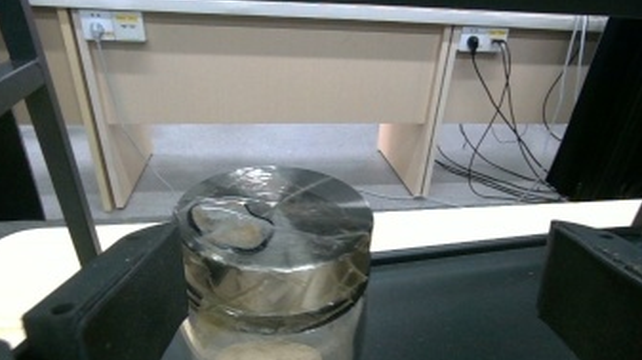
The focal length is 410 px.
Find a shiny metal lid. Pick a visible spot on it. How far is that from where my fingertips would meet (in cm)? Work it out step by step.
Where the fingertips would meet: at (364, 237), depth ≈ 11.4 cm
Shiny metal lid: at (275, 221), depth ≈ 10.5 cm
Ahead = object depth − fingertip depth = 10.5 − 11.4 = -0.9 cm
Right of the fingertips ≈ -2.3 cm
Down from the fingertips ≈ -0.4 cm
Straight-line distance = √(ahead² + right² + down²) = √((-0.9)² + (-2.3)² + (-0.4)²) = 2.5 cm
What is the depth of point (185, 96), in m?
1.365
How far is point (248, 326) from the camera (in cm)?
9.6
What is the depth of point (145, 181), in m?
1.721
